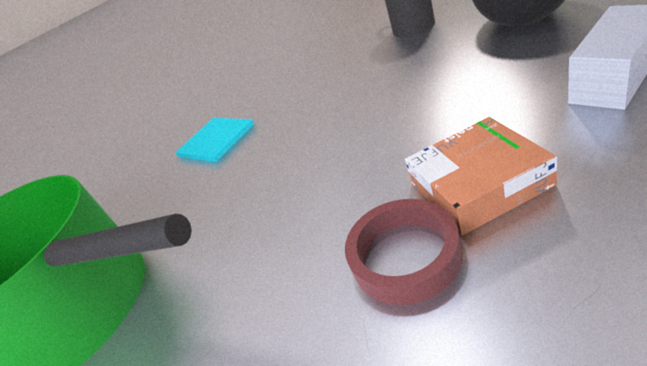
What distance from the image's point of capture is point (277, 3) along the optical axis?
118.2cm

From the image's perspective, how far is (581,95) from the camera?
1.432ft

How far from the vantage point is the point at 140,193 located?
0.62m

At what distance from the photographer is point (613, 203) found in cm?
34.3

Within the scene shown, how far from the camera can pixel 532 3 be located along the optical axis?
1.827 ft

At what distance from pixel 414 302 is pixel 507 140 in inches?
6.86

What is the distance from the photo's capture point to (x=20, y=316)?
1.167 feet

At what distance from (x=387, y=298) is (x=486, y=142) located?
0.578ft

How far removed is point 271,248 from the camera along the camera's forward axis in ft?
1.44

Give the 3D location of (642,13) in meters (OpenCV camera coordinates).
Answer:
(0.329, -0.175, 0.434)

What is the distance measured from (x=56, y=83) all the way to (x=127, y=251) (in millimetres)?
1333

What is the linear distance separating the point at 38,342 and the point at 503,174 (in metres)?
0.43

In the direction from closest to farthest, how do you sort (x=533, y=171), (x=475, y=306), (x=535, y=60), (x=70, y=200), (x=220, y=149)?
(x=475, y=306), (x=533, y=171), (x=70, y=200), (x=535, y=60), (x=220, y=149)

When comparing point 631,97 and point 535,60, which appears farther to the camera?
point 535,60

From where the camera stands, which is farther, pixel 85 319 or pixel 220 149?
pixel 220 149

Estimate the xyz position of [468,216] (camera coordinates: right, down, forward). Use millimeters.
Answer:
(123, 29, 358)

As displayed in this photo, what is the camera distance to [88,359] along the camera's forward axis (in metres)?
0.41
